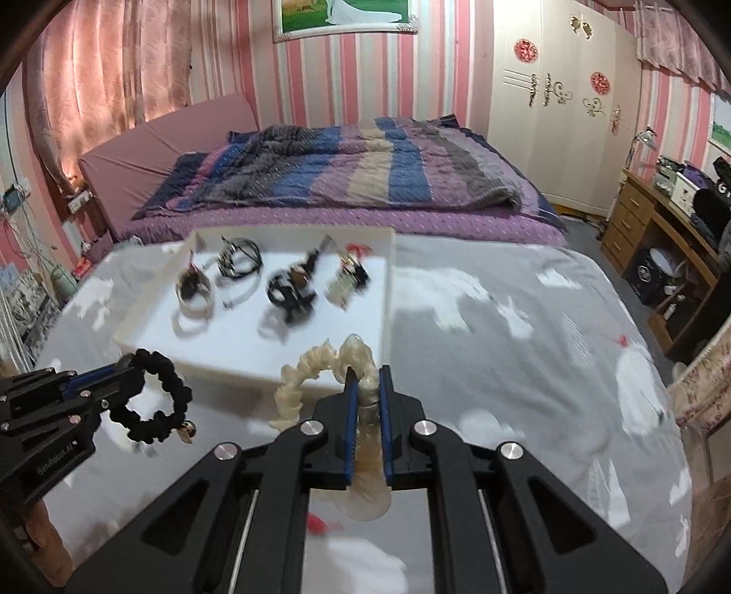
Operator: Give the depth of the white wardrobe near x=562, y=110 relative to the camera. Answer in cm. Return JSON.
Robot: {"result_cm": 148.0}
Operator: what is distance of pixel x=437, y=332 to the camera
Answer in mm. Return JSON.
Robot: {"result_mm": 292}
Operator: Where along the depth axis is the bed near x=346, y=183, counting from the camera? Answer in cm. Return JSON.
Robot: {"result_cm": 109.3}
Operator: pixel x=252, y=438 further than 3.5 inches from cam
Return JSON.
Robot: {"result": true}
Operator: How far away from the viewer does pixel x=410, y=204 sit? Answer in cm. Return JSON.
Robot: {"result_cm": 100.4}
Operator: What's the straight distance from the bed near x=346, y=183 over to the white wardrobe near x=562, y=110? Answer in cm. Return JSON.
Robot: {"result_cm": 203.9}
